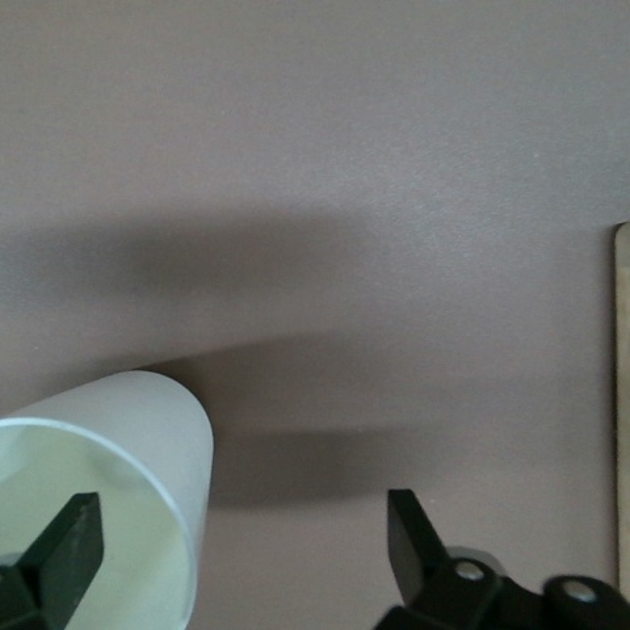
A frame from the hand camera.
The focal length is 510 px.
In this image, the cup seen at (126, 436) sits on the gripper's left.
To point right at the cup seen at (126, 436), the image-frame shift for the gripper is up.
